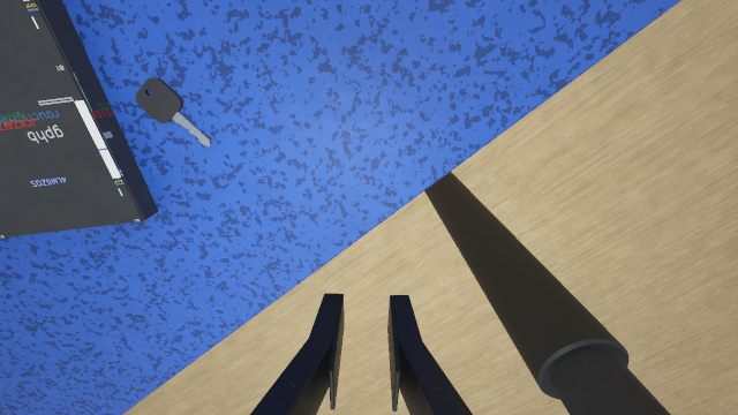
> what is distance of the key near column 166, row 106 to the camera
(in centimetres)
18.9 cm
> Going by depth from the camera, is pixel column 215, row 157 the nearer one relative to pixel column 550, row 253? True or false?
true
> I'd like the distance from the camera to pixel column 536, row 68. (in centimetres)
19.1 cm
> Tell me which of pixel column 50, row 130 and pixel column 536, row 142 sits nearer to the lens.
pixel column 50, row 130
